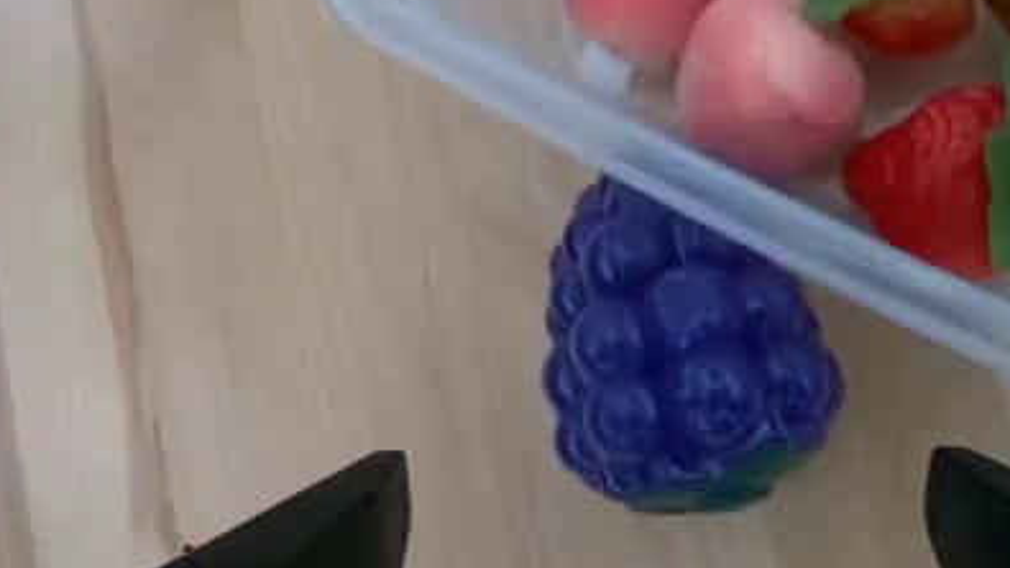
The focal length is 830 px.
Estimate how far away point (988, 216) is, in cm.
12.5
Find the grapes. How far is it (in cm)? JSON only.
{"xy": [683, 364], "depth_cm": 12.1}
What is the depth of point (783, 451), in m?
0.124
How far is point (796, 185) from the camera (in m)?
0.152
